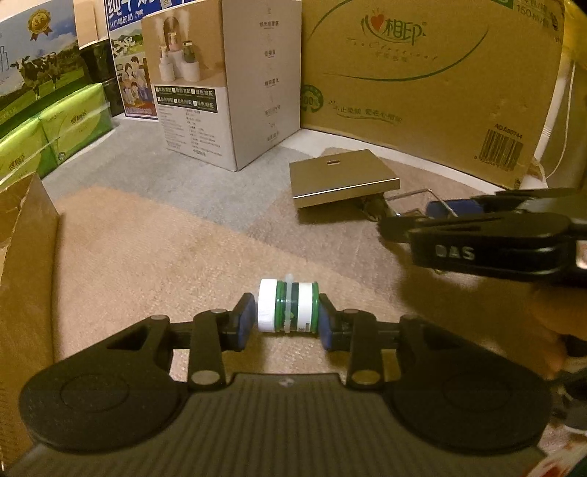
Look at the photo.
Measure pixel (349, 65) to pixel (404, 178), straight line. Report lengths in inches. Best guess: 5.9 in.
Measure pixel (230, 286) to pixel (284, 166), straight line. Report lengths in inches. Best guess: 6.1 in.
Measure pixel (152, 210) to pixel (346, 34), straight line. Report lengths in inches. Best guess: 11.3 in.
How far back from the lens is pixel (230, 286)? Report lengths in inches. 7.2 in from the camera.
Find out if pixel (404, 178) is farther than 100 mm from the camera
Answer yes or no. Yes.
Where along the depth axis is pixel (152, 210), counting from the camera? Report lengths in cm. 24.0 cm or so.
